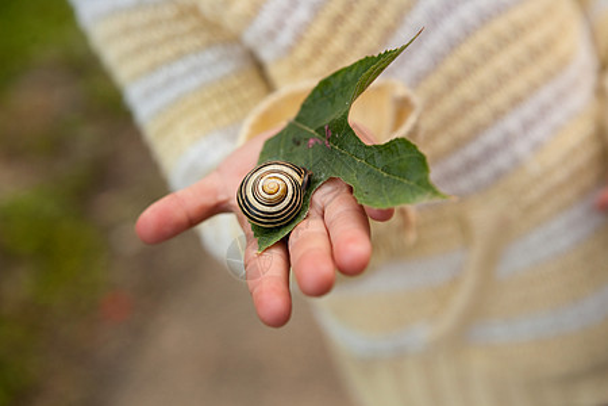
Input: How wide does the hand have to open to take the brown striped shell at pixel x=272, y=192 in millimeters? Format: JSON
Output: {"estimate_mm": 23}
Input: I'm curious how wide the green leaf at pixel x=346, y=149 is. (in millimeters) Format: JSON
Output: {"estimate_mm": 51}
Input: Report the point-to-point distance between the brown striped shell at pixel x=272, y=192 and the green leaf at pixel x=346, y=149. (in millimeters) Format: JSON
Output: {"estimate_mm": 26}
